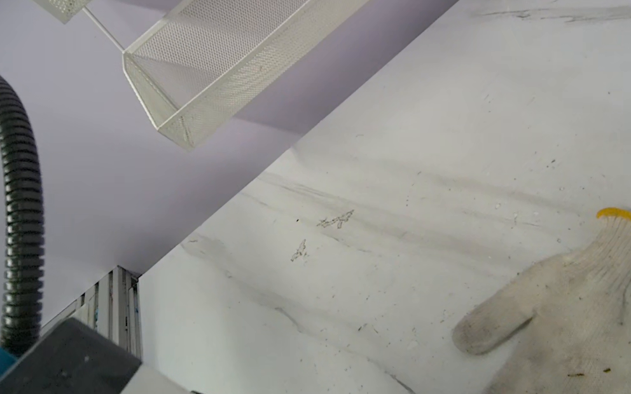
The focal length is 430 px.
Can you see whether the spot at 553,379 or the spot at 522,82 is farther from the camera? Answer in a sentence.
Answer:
The farther one is the spot at 522,82.
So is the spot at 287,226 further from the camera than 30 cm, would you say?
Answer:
yes
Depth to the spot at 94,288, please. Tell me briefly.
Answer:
Maybe 68.2 cm.
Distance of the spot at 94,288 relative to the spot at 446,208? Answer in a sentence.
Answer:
It comes to 56.3 cm.
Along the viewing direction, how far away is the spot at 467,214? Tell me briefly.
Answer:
40.8 cm from the camera.
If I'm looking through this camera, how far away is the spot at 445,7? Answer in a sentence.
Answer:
Its depth is about 65.9 cm.
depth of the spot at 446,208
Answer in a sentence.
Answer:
I'd estimate 42.3 cm.
